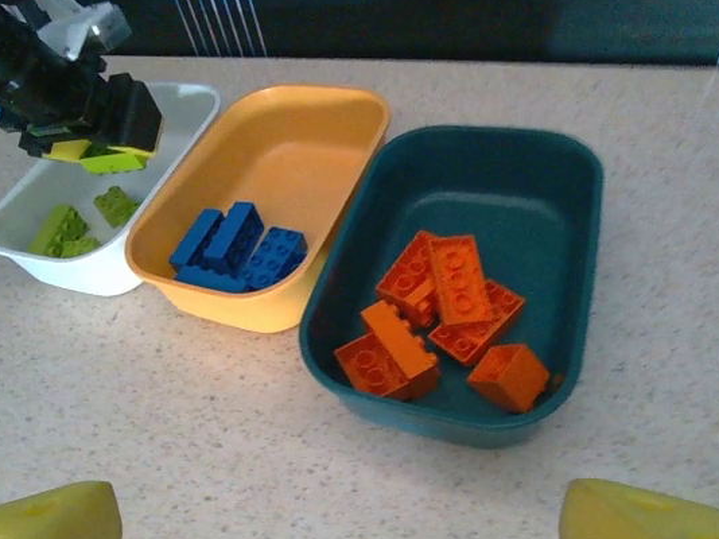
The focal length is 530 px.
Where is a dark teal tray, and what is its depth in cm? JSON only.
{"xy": [521, 190], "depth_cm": 42.3}
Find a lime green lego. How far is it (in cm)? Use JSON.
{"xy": [117, 208], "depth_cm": 51.8}
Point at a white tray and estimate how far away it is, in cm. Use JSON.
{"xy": [189, 107], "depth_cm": 55.7}
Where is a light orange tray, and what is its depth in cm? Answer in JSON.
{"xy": [291, 150], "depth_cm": 53.3}
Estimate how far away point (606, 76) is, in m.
0.512
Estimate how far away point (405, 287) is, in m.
0.391
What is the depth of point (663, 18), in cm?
48.8
